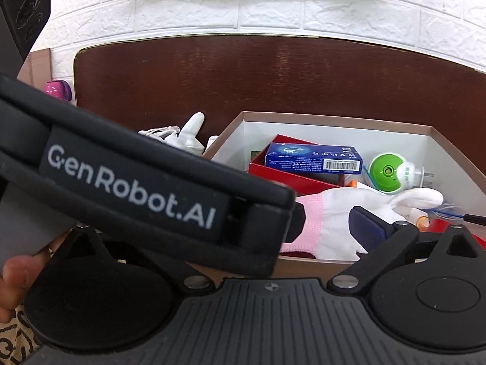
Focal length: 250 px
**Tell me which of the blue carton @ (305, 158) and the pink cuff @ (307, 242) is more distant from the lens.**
The blue carton.

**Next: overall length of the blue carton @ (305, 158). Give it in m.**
About 0.109 m.

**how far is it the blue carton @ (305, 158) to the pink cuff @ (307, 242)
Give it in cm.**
About 11.4 cm.

